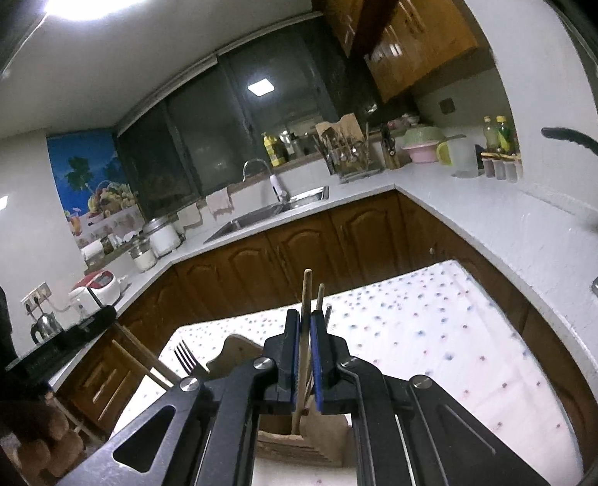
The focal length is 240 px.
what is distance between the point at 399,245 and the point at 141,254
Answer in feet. Between the point at 399,245 and the point at 141,254, the distance is 5.5 feet.
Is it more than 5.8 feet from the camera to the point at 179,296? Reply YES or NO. NO
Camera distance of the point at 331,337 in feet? In this image, the depth of the point at 331,337 is roughly 0.3 feet.
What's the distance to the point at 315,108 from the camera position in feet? Along the camera's viewing axis, the point at 315,108 is 5.3 feet out.
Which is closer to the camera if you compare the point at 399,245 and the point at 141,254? Of the point at 399,245 and the point at 141,254, the shallower in depth is the point at 399,245.
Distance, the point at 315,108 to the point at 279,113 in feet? Between the point at 315,108 and the point at 279,113, the distance is 0.9 feet.
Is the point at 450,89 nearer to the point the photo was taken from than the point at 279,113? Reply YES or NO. YES
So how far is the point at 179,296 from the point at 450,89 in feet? The estimated distance from the point at 450,89 to the point at 179,296 is 6.9 feet.
